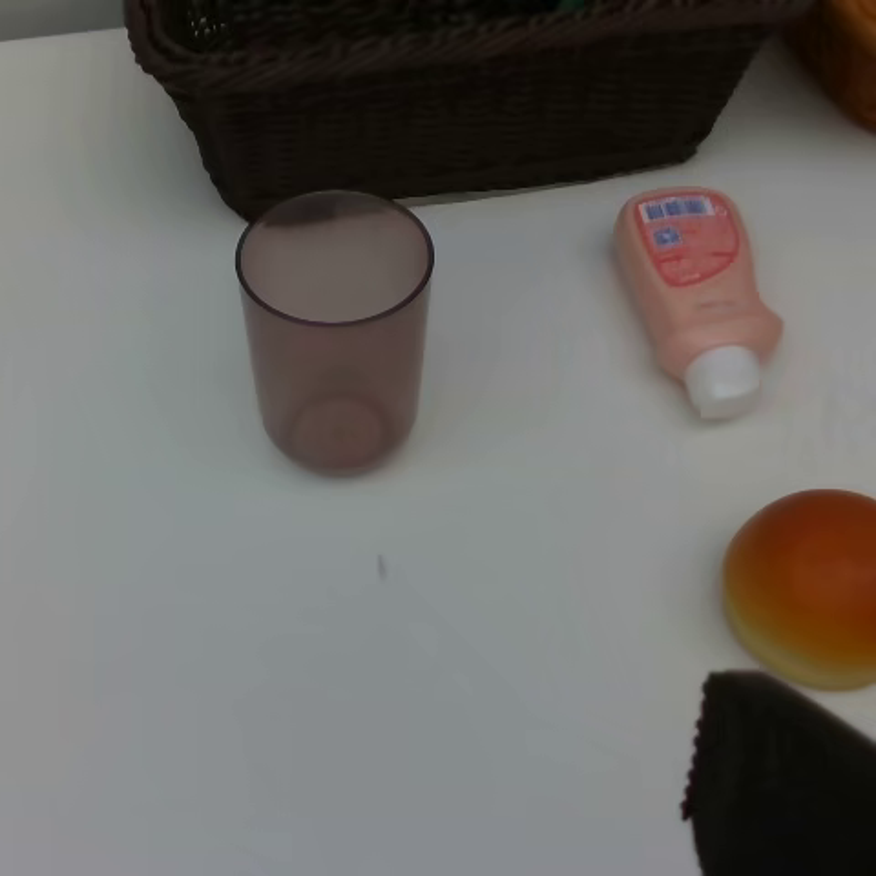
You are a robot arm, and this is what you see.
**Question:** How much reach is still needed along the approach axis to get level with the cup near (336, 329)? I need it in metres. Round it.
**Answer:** 0.24 m more.

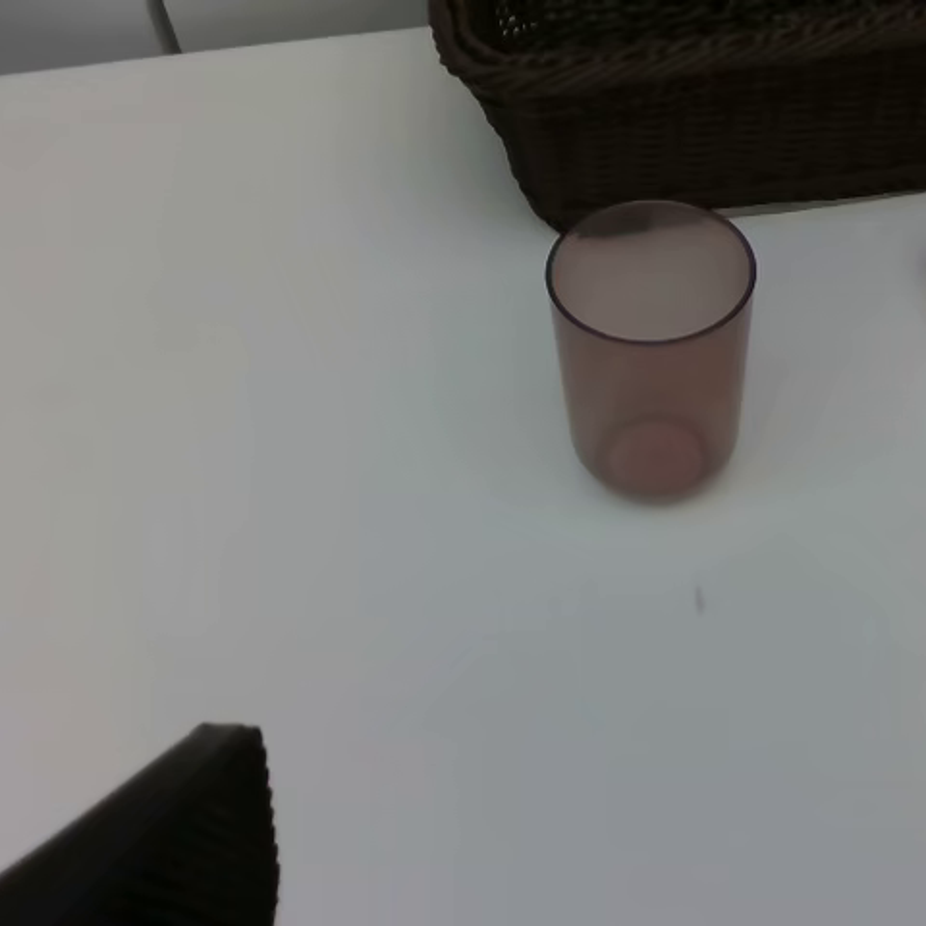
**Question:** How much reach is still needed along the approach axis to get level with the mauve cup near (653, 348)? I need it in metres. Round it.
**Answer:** 0.24 m more.

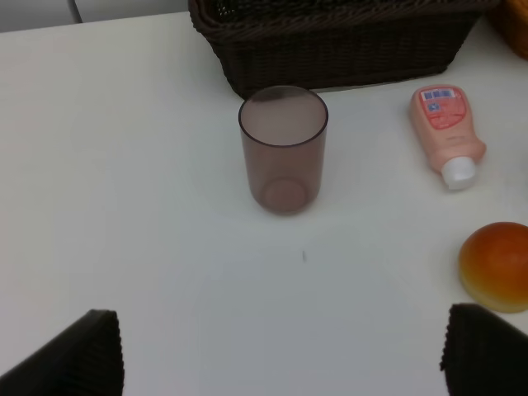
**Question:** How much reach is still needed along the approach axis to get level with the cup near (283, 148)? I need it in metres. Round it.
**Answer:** 0.24 m more.

